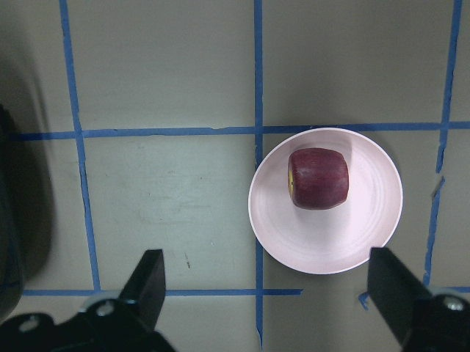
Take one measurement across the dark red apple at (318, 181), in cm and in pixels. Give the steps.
Physical size ≈ 7.1 cm
Opposite edges: (318, 148), (318, 209)
Apparent size = 209 - 148 = 61 px
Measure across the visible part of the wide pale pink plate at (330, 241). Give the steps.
Physical size ≈ 19.9 cm
Opposite edges: (267, 252), (382, 148)
Apparent size = √((382 - 267)² + (252 - 148)²) = 155 px
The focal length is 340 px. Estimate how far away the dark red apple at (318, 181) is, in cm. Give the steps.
Depth = focal length × physical size / apparent size = 340 × 7.1 / 61 = 39.6 cm
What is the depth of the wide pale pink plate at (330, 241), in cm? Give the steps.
Depth = focal length × physical size / apparent size = 340 × 19.9 / 155 = 43.7 cm
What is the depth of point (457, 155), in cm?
45.4
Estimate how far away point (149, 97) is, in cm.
44.4
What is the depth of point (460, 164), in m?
0.456
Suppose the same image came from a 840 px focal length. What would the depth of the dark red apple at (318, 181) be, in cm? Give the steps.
Depth = focal length × physical size / apparent size = 840 × 7.1 / 61 = 97.8 cm
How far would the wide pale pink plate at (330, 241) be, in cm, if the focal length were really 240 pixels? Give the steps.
Depth = focal length × physical size / apparent size = 240 × 19.9 / 155 = 30.8 cm
